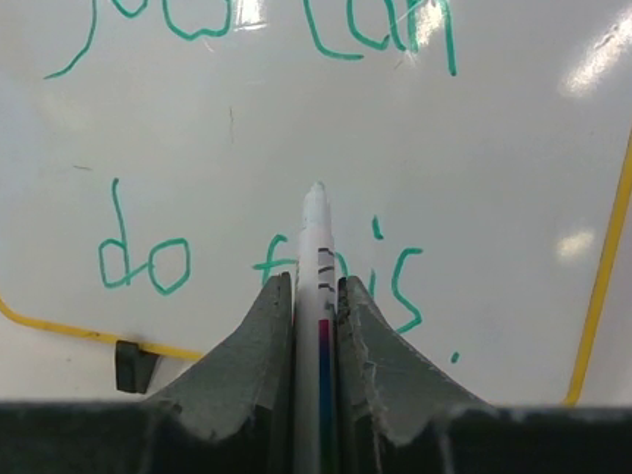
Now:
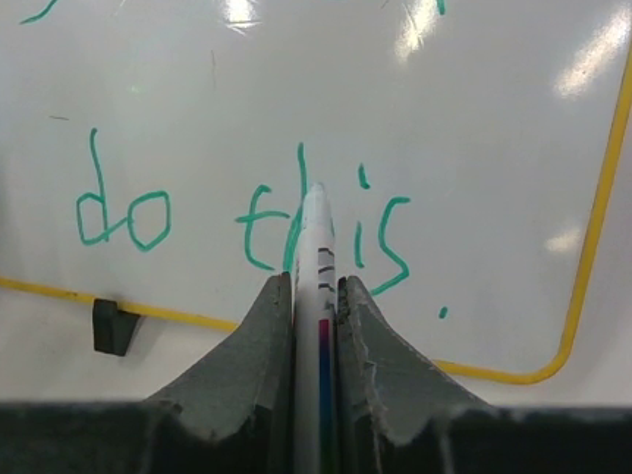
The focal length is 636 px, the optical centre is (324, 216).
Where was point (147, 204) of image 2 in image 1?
[167, 251]
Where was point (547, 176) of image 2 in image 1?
[556, 230]
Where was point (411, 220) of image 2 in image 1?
[423, 268]
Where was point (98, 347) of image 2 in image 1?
[121, 386]
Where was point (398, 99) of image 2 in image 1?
[410, 155]
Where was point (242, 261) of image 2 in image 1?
hidden
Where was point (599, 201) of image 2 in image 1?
[606, 254]
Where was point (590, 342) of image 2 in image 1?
[598, 381]
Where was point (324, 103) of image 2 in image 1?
[339, 158]
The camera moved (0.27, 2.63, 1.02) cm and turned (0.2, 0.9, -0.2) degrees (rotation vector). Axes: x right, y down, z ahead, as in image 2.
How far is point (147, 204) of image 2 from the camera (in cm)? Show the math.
In image 1: (167, 251)
Lens distortion: small
With the camera's turn undone = (167, 251) rotated by (-0.2, -0.9, 0.2) degrees = (156, 253)
Disparity in y = 253 - 204 = 49 px
Pixels from centre = 253 - 216 = 37 px
Depth = (focal length × move down - pixels from centre × move ahead) / disparity = (636 × 2.63 - 37 × 1.02) / 49 = (1672.68 - 37.74) / 49 = 1634.94 / 49 = 33.4 cm
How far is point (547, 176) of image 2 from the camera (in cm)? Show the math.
In image 1: (556, 230)
Lens distortion: small
With the camera's turn undone = (556, 230) rotated by (-0.2, -0.9, 0.2) degrees = (545, 233)
Disparity in y = 233 - 176 = 57 px
Pixels from centre = 233 - 216 = 17 px
Depth = (focal length × move down - pixels from centre × move ahead) / disparity = (636 × 2.63 - 17 × 1.02) / 57 = (1672.68 - 17.34) / 57 = 1655.34 / 57 = 29.0 cm
